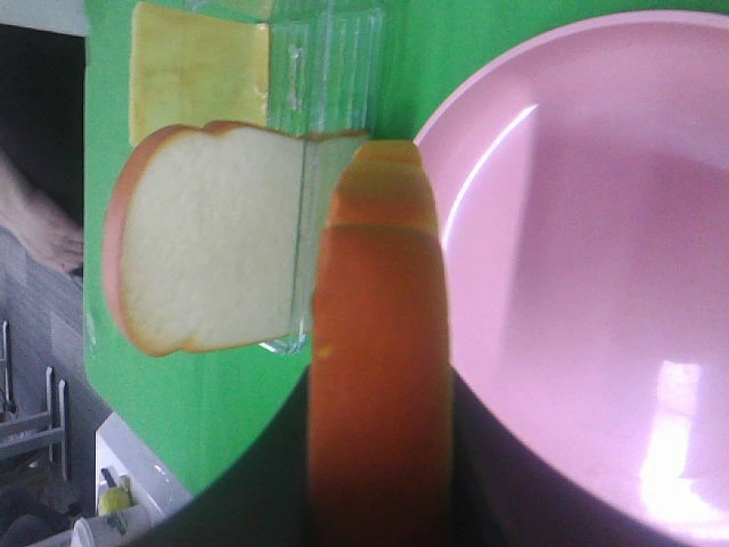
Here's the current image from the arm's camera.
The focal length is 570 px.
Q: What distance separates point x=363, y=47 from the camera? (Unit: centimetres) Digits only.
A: 30.0
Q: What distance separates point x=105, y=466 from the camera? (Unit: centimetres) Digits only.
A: 125.0
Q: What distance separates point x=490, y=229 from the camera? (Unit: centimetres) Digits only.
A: 24.6
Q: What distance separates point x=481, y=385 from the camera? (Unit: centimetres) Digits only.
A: 25.0
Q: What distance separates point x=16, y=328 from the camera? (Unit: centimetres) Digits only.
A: 334.9
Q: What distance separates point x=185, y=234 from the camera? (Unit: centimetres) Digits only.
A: 23.1
